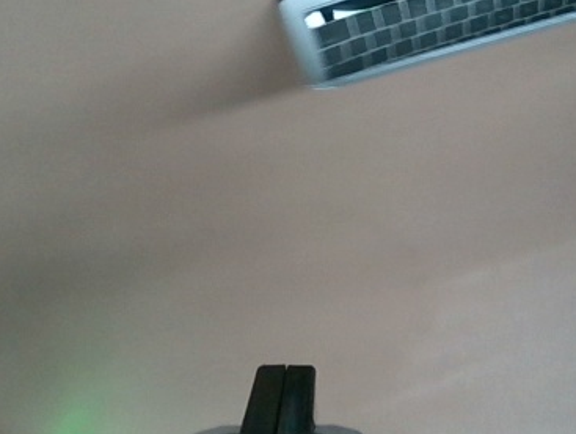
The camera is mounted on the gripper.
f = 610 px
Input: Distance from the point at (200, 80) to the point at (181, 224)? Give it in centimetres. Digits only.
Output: 11.4
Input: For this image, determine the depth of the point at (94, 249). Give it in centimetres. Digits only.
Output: 47.7
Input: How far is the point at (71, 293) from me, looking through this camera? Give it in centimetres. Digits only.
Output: 49.4
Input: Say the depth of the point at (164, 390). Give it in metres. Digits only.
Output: 0.549
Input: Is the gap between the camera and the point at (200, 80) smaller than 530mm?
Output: yes
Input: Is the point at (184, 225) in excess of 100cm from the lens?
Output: no
